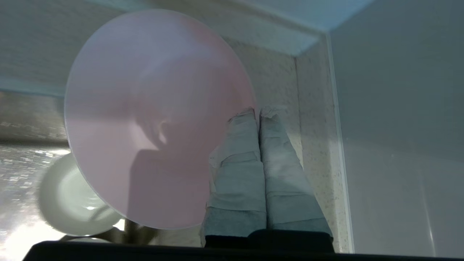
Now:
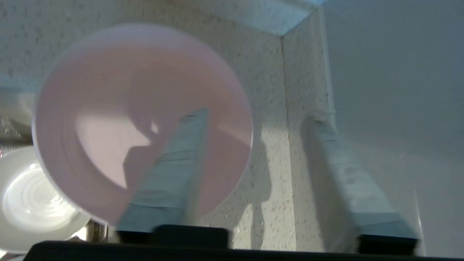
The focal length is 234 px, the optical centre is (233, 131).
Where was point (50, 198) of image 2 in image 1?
[91, 193]
